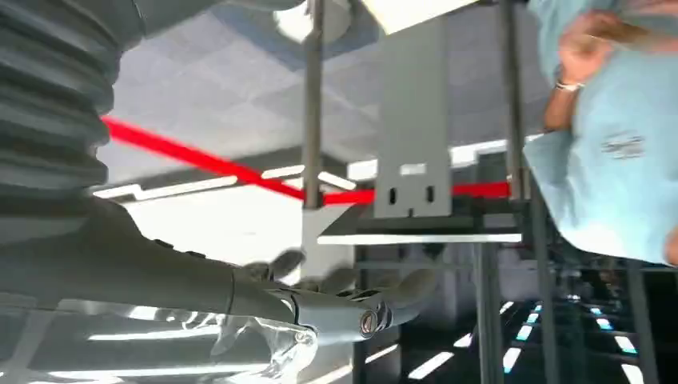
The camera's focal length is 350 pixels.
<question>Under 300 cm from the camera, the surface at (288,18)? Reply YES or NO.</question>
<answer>YES</answer>
